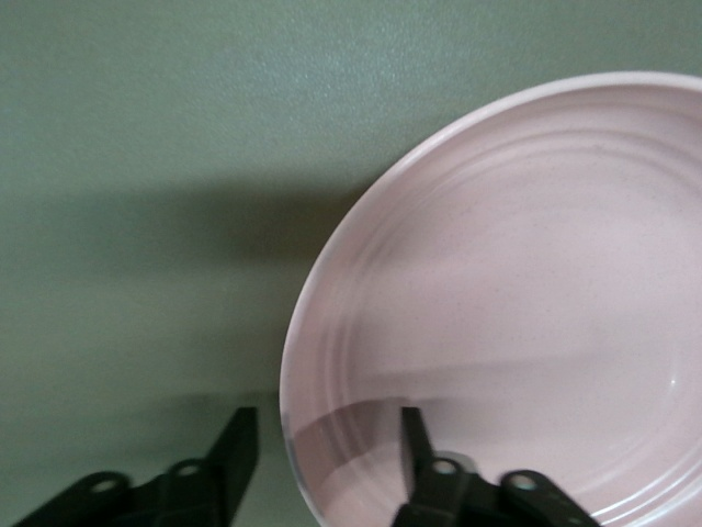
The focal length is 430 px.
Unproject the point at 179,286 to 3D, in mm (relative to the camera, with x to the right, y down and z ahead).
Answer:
(-60, 6, 144)

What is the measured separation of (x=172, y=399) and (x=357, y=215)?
0.320 ft

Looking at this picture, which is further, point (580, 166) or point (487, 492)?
point (580, 166)

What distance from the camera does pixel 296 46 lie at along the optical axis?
0.127 metres

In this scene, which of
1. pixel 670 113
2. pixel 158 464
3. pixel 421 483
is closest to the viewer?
pixel 421 483

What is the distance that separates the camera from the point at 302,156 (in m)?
0.135

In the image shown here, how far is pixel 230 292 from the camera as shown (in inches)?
5.75

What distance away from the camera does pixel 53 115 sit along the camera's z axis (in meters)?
0.128

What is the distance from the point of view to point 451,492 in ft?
0.339

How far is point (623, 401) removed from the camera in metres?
0.166

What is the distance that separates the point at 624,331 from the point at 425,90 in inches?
4.51

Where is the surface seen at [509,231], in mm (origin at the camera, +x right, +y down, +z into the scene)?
(53, -13, 144)

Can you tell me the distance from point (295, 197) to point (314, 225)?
0.037ft

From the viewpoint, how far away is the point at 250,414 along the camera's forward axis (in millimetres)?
153

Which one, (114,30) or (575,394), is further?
(575,394)

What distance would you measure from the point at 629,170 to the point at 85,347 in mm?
197

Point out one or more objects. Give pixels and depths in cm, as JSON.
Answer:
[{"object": "pink plate", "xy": [527, 309], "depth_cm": 15.3}]

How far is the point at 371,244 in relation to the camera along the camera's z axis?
14.4 centimetres
